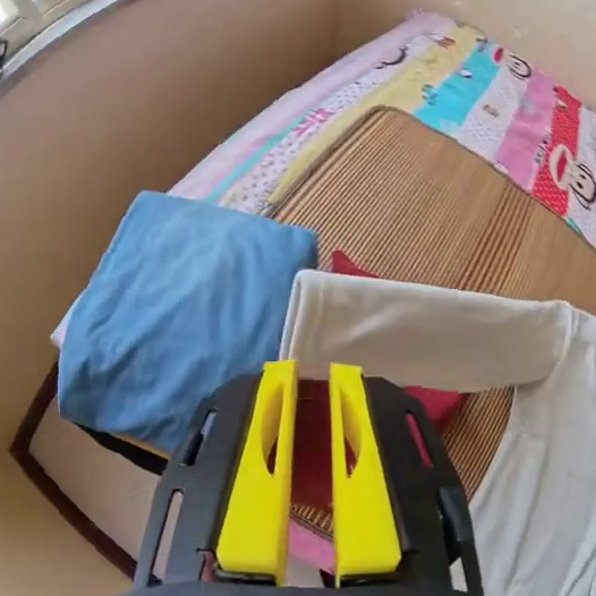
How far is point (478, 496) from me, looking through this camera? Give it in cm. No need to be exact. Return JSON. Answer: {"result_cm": 47}
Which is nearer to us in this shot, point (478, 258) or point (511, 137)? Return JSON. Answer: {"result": "point (478, 258)"}
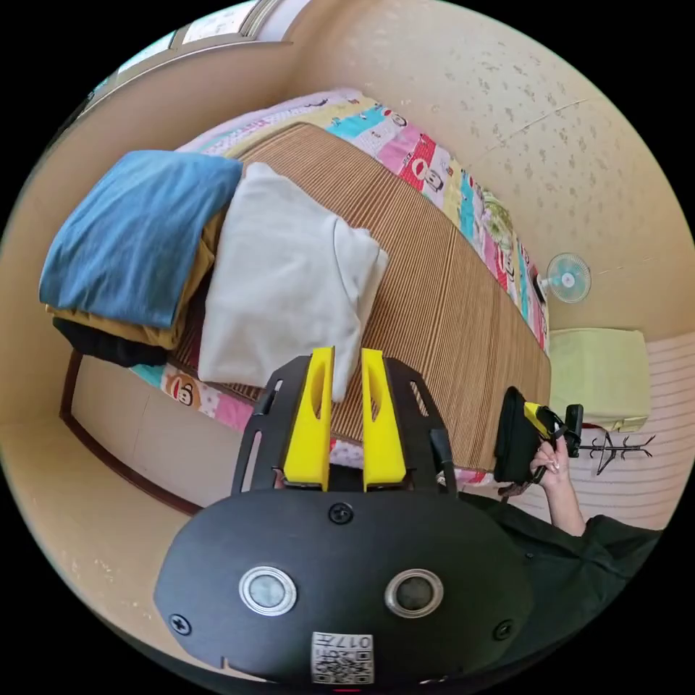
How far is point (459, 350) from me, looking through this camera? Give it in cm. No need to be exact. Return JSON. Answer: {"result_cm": 64}
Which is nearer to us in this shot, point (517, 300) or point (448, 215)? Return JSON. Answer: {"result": "point (448, 215)"}
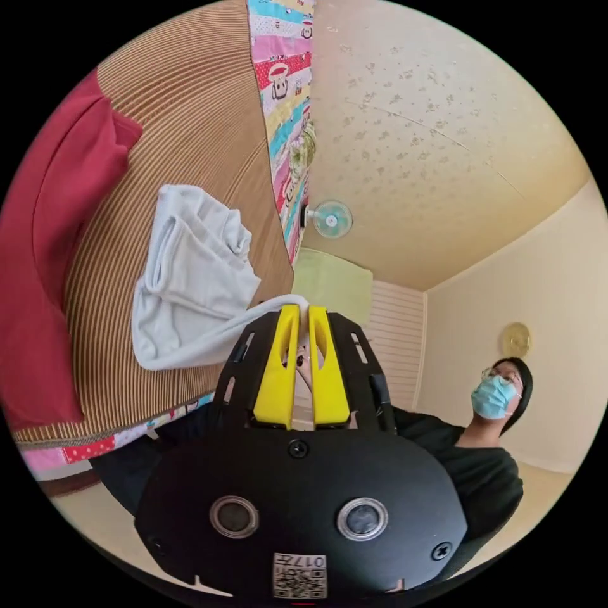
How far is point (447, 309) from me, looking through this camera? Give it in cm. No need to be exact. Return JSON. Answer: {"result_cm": 288}
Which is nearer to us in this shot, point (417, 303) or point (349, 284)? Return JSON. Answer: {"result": "point (349, 284)"}
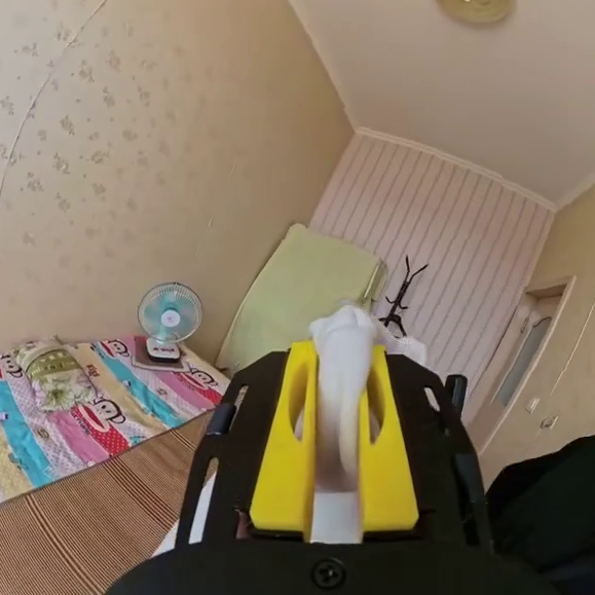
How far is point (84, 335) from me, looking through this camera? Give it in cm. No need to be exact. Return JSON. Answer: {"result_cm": 158}
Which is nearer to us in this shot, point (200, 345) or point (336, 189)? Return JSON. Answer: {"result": "point (200, 345)"}
